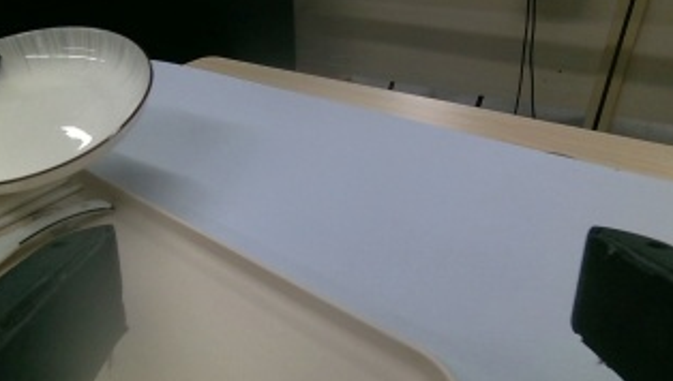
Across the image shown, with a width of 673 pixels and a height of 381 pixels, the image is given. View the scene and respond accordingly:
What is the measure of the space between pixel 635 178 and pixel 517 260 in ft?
0.449

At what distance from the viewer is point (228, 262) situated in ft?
0.919

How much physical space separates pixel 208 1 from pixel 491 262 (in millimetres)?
1042

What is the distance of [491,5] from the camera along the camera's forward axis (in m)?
1.367

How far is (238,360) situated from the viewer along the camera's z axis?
224 mm

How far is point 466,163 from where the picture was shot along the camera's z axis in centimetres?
37.8

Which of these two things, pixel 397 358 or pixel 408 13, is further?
pixel 408 13

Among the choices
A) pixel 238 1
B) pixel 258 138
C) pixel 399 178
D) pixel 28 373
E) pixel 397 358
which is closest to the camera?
pixel 28 373

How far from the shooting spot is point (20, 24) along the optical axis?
772 mm

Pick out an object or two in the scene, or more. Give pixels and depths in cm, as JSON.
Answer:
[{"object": "tray", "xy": [279, 379], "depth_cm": 21.4}, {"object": "plate", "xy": [20, 103], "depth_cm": 35.7}]

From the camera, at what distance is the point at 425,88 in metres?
1.602

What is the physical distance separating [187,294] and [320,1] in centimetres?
154.5

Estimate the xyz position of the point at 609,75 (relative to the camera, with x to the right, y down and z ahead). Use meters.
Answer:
(0.746, -0.313, 1.338)

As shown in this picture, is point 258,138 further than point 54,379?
Yes

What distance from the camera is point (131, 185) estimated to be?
1.227 feet

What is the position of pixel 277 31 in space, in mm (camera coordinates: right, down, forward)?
(-173, -462, 1361)

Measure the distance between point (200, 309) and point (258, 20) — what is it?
116.5 centimetres

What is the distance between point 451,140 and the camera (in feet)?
1.354
